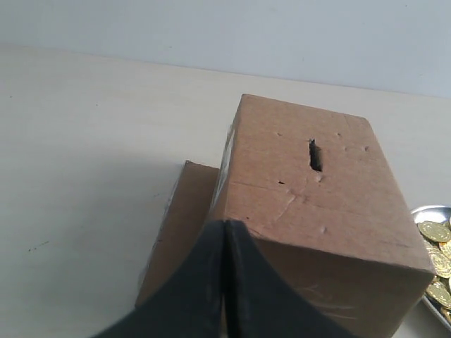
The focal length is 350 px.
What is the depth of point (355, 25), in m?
0.62
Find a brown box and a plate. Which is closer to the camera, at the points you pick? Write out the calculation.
Brown box: pixel (320, 203), depth ~ 23.7 cm
Plate: pixel (439, 214), depth ~ 39.9 cm
Compare the depths: 23.7 < 39.9
Answer: brown box
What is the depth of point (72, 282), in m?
0.28
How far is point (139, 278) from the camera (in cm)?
28.8
